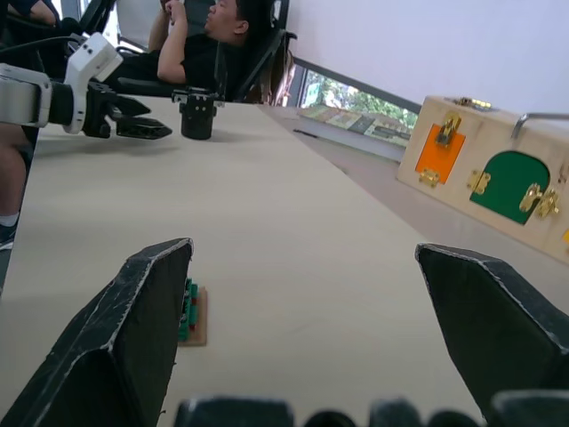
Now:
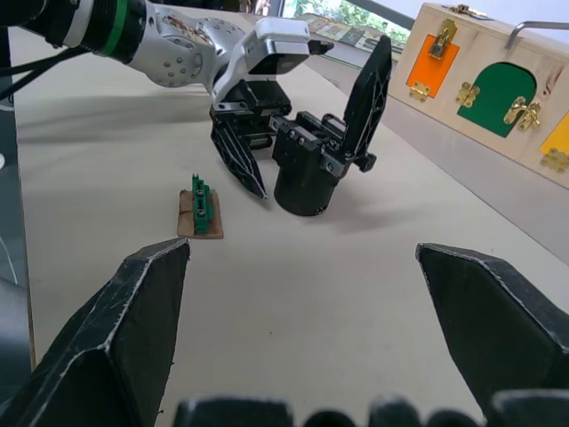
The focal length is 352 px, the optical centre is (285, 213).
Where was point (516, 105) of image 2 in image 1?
[531, 192]
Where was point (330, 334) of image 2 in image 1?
out of view
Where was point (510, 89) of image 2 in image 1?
[523, 176]
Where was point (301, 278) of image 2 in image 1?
[289, 398]
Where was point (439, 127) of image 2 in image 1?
[452, 213]
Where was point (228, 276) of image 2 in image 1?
[205, 393]
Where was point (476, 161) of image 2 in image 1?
[493, 251]
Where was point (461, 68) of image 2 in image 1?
[470, 155]
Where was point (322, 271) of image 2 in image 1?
[313, 389]
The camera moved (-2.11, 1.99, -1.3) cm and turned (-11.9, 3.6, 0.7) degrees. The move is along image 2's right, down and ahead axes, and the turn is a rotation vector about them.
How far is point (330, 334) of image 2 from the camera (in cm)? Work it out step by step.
Same point in image 1: out of view, so can't triangulate
Depth by eye ≈ 20.5 cm
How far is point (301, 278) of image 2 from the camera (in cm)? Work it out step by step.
Same point in image 1: (289, 398)
Lens distortion: small
Corrected for the turn = (289, 398) rotated by (11.9, -3.6, -0.7) degrees = (269, 313)
Shift in y = 313 − 278 = 35 px
Pixels from centre = 313 − 213 = 100 px
Depth = (focal length × move down − pixels from centre × move ahead) ÷ shift = (352 × 1.99 − 100 × (-1.3)) ÷ 35 = (700.48 − (-130)) ÷ 35 = 830.48 ÷ 35 = 23.7 cm
